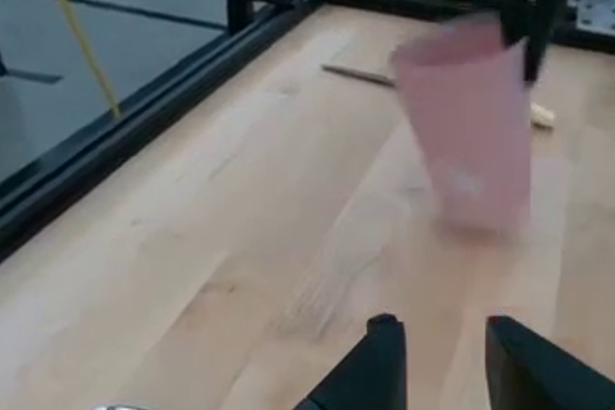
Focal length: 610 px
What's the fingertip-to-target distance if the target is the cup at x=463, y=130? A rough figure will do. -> 0.23 metres
